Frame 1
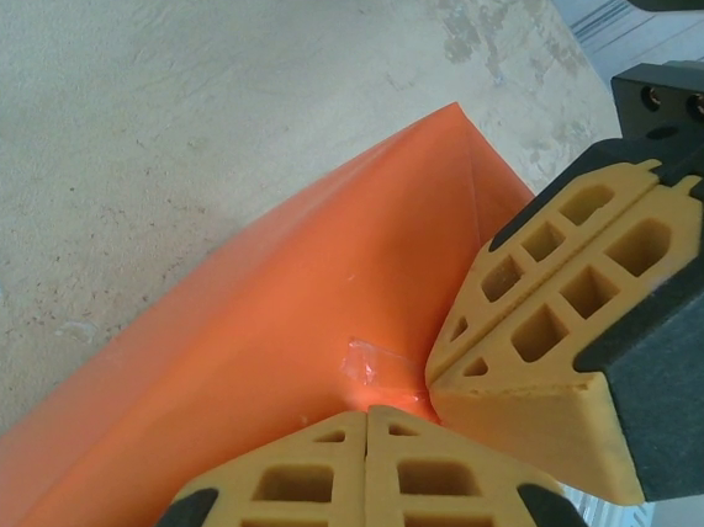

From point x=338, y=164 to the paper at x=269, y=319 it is 22.6 centimetres.
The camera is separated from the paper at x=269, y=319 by 8.9 centimetres.
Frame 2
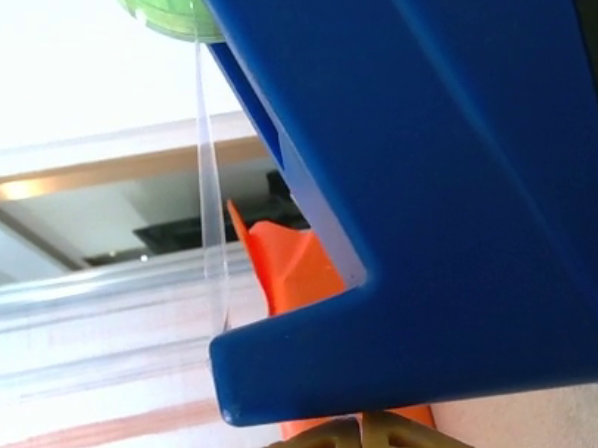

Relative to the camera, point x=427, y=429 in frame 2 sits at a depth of 8.2 centimetres.
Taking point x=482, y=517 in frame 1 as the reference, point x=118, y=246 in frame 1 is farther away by 16.4 centimetres.
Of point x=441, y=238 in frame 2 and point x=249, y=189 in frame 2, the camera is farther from point x=249, y=189 in frame 2.
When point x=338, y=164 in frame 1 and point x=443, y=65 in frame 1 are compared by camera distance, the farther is point x=443, y=65 in frame 1.
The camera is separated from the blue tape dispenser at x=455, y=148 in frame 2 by 7.9 centimetres.
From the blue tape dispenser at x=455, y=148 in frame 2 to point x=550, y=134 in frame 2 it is 1.3 centimetres.
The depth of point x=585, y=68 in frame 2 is 7.8 centimetres.
